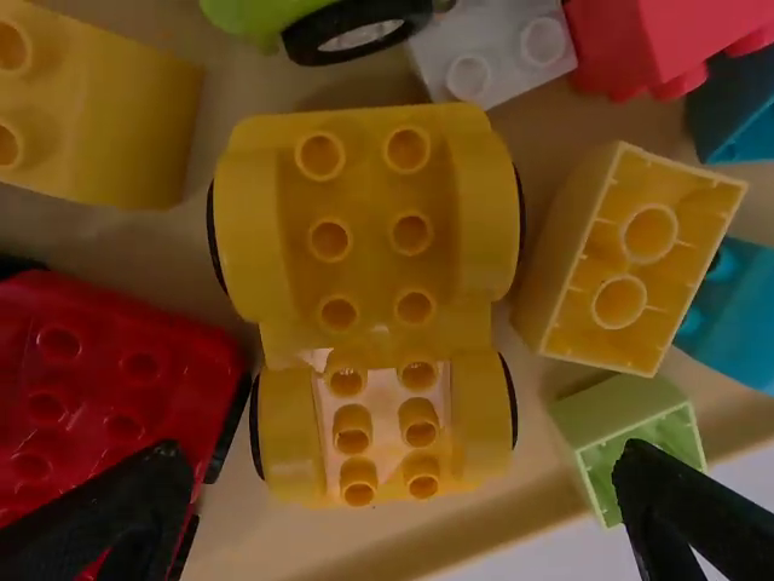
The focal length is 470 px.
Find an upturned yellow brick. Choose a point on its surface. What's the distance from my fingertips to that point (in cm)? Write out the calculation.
Where the fingertips would meet: at (399, 466), depth ~ 9.5 cm
Upturned yellow brick: at (629, 257), depth ~ 10.3 cm
Ahead = object depth - fingertip depth = 10.3 - 9.5 = 0.8 cm
Right of the fingertips ~ 5.0 cm
Down from the fingertips ~ -4.3 cm
Total distance = sqrt(ahead**2 + right**2 + down**2) = sqrt(0.8**2 + 5.0**2 + (-4.3)**2) = 6.6 cm
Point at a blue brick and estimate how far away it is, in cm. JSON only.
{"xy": [739, 315], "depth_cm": 11.6}
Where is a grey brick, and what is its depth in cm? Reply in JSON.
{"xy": [496, 49], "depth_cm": 9.7}
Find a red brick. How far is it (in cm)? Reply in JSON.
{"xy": [664, 44], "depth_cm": 8.0}
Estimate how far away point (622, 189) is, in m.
0.099
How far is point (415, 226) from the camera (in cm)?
9.4
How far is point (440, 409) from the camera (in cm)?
11.0
